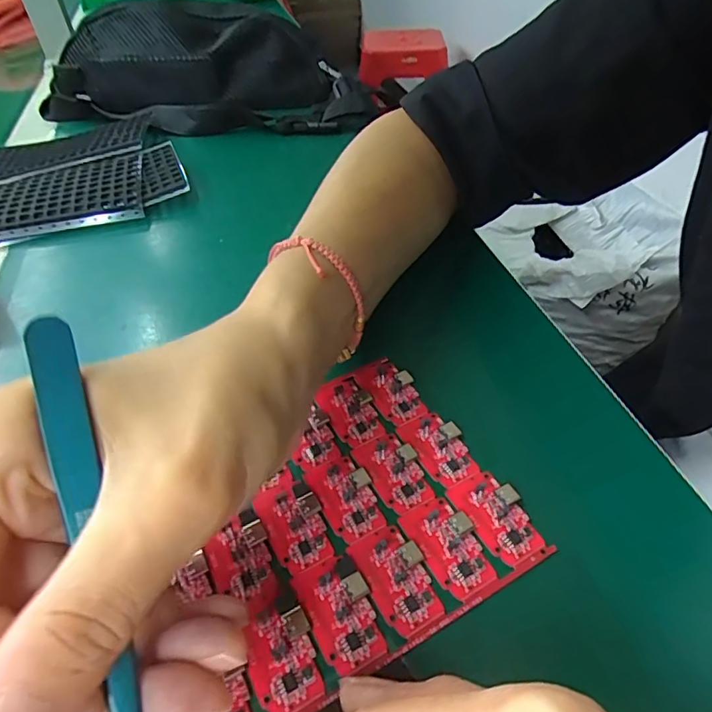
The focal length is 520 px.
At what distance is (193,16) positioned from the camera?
19.56 inches

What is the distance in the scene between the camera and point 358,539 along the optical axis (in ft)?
0.629

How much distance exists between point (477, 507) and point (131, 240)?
0.283m

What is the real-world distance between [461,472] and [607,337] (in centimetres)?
67.6

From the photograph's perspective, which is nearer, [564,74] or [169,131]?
[564,74]

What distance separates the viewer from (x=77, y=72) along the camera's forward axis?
49.3 centimetres

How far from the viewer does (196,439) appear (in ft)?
0.397

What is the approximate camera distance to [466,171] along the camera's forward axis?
11.01 inches

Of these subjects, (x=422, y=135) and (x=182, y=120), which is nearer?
(x=422, y=135)

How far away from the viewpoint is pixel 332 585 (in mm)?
179

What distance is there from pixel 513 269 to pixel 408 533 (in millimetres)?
680

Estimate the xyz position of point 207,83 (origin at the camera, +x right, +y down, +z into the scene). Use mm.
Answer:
(-145, -267, 505)

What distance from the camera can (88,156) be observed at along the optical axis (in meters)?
0.419

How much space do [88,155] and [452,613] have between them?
1.418 ft

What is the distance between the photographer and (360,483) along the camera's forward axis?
0.205m

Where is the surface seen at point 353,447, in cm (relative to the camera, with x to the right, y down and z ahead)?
(-0.1, 3.9, 22.1)

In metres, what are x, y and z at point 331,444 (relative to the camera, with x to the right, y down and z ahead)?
(-0.010, 0.038, 0.222)

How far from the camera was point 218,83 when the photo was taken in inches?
19.99

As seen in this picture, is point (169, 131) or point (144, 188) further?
point (169, 131)

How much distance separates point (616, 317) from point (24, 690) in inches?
31.86

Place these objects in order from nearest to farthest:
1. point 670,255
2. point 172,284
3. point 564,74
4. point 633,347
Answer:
point 564,74 → point 172,284 → point 670,255 → point 633,347

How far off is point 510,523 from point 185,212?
301 millimetres

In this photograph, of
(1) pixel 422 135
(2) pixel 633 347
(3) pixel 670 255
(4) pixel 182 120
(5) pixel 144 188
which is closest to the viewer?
(1) pixel 422 135
